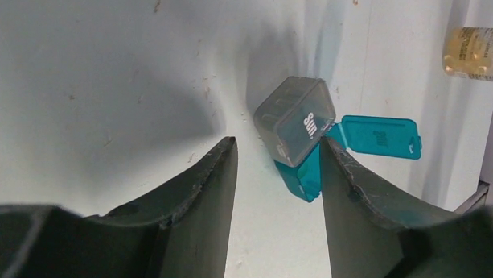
How far is it, along the gripper's heading, from the fingertips to the container at (x=490, y=54)? (in cm) A rough figure will do. It's 16 centimetres.
Give the horizontal offset in the image from the fingertips to the container at (x=490, y=54). (in cm) A rough figure will do. 19 centimetres right, more or less.
